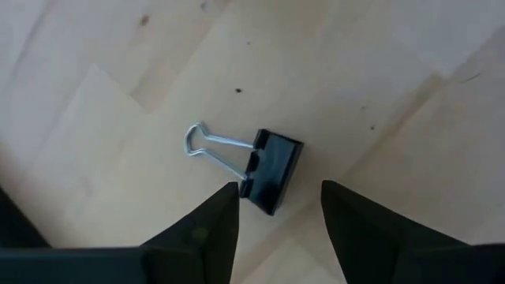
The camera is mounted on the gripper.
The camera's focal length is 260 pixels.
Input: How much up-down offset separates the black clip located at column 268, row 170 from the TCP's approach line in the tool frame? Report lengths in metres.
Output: up: 0.009 m
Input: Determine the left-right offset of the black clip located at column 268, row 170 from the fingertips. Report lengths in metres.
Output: left: 0.004 m
